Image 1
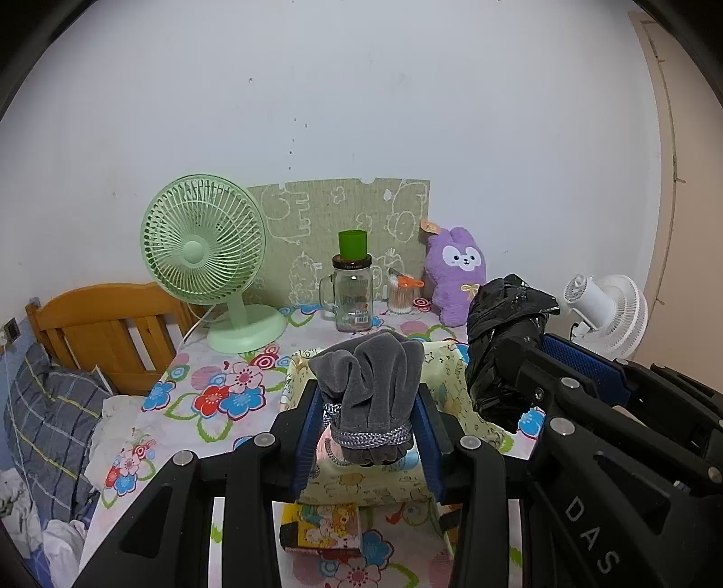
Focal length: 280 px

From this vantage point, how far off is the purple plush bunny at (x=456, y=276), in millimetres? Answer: The scene depth at the purple plush bunny at (x=456, y=276) is 530 mm.
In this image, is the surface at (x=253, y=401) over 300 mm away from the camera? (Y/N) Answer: Y
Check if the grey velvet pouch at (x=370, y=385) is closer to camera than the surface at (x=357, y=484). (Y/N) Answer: Y
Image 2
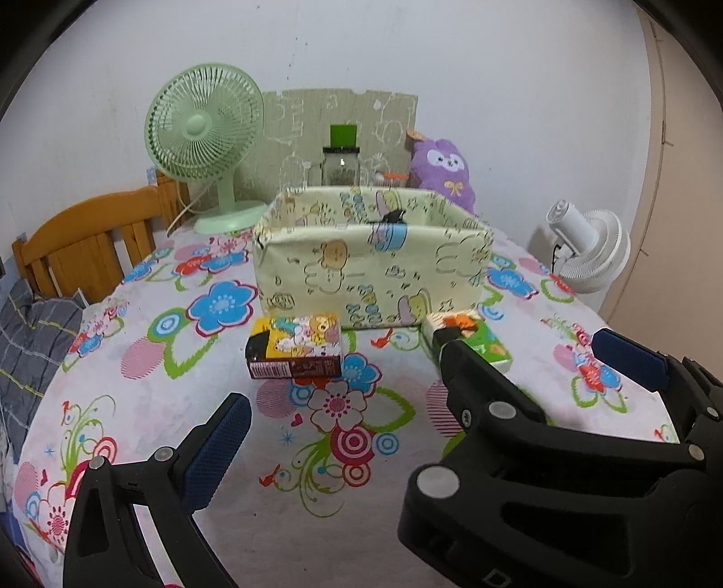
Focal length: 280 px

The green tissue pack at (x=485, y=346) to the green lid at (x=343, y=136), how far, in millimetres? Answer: Between the green tissue pack at (x=485, y=346) and the green lid at (x=343, y=136), the distance is 443 mm.
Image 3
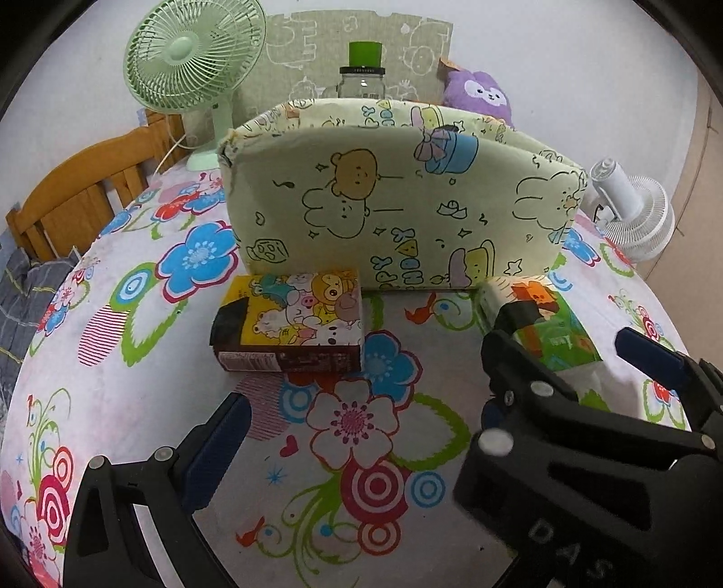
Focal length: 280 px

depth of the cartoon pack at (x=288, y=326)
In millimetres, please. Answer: The image puts the cartoon pack at (x=288, y=326) at a depth of 122 mm.
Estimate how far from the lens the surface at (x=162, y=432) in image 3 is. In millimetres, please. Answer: The camera sees the surface at (x=162, y=432) in image 3 at a depth of 104 mm.
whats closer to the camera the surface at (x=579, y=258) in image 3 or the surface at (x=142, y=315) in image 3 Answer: Comparing the surface at (x=579, y=258) in image 3 with the surface at (x=142, y=315) in image 3, the nearer to the camera is the surface at (x=142, y=315) in image 3.
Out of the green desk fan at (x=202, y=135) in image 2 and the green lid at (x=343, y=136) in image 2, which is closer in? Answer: Of the green desk fan at (x=202, y=135) in image 2 and the green lid at (x=343, y=136) in image 2, nearest the camera position is the green desk fan.
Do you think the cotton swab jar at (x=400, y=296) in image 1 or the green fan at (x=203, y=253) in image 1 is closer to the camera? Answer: When the cotton swab jar at (x=400, y=296) in image 1 and the green fan at (x=203, y=253) in image 1 are compared by distance to the camera, the closer is the green fan.
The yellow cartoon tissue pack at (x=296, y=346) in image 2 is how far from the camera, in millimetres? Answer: From the look of it, the yellow cartoon tissue pack at (x=296, y=346) in image 2 is 200 mm from the camera.
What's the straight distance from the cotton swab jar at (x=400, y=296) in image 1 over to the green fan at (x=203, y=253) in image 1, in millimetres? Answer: Between the cotton swab jar at (x=400, y=296) in image 1 and the green fan at (x=203, y=253) in image 1, the distance is 388 mm.
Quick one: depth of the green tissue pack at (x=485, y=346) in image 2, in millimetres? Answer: The z-distance from the camera to the green tissue pack at (x=485, y=346) in image 2 is 201 mm.
